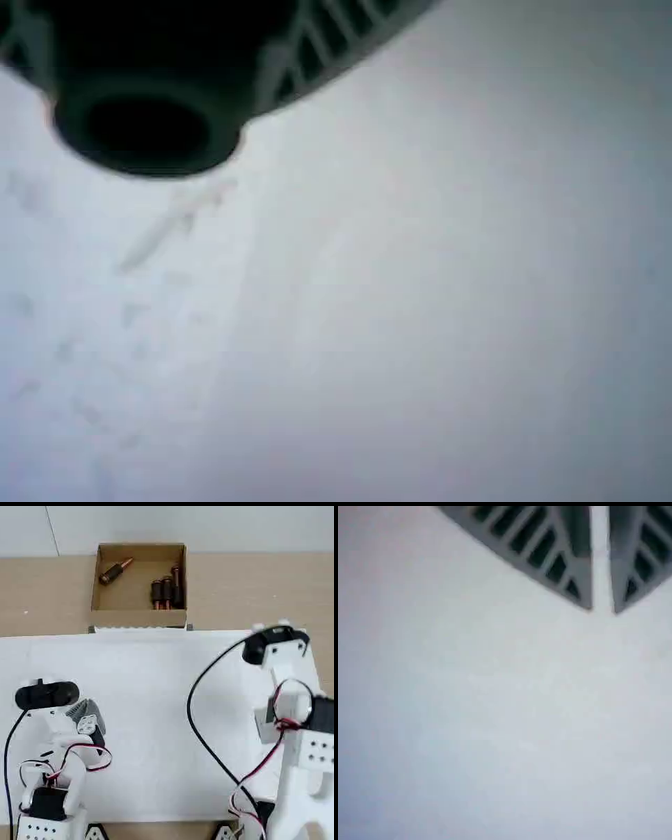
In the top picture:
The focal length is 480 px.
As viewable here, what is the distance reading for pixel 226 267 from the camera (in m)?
0.236

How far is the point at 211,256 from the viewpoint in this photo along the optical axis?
23.4 centimetres

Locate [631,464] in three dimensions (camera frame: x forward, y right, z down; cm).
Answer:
(27.2, 17.3, 12.7)

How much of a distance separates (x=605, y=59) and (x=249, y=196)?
0.591ft

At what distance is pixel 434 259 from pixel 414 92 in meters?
0.082

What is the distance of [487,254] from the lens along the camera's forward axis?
0.242 metres

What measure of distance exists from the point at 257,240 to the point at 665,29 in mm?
219

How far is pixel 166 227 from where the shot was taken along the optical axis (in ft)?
0.755

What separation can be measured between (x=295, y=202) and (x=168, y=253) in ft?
0.220

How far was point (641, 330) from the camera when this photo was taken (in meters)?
0.255

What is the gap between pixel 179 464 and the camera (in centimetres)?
25.7

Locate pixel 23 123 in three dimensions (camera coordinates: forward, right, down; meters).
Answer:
(0.218, -0.139, -0.055)

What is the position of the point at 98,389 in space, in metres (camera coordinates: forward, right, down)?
(0.245, -0.118, 0.075)

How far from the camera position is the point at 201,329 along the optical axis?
24.2cm

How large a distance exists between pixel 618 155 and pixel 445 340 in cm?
12.5

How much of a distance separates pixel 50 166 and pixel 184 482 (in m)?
0.177

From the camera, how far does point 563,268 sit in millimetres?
245

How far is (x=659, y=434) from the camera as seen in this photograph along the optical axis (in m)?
0.269
